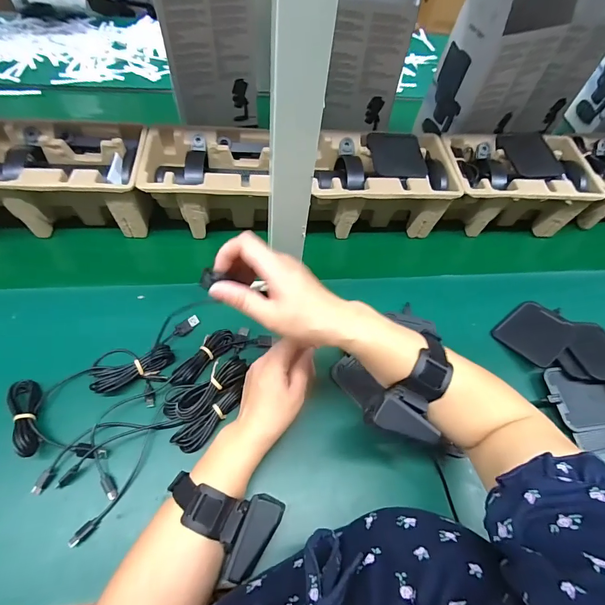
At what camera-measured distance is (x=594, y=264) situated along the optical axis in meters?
0.740

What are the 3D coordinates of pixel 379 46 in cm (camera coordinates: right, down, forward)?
(12.7, -42.1, 59.4)

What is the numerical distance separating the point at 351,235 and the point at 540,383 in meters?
0.361

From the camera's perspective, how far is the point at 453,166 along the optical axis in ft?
1.821

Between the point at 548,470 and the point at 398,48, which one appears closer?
the point at 548,470

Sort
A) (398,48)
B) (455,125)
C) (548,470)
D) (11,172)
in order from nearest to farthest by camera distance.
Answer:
(548,470) → (11,172) → (398,48) → (455,125)

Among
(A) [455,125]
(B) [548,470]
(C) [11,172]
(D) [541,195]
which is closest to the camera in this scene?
(B) [548,470]

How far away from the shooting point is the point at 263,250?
0.298 meters

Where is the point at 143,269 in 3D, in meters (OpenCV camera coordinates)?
(-0.279, -0.059, 0.633)

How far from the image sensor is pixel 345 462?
40.7 cm

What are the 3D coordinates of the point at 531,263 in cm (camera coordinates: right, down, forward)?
(42.5, -7.3, 67.0)

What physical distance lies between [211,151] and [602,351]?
61.2 centimetres

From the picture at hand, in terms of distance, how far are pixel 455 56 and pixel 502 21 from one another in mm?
94

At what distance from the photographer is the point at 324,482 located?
0.394 m

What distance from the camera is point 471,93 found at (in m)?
0.617

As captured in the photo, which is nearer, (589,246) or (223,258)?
(223,258)

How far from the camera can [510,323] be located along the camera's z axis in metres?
0.517

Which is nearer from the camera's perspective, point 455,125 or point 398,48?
point 398,48

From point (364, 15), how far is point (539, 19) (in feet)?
1.019

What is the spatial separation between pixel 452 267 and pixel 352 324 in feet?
1.364

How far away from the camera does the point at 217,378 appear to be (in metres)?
0.408

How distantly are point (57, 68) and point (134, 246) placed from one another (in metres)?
0.481

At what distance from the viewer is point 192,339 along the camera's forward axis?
0.468m
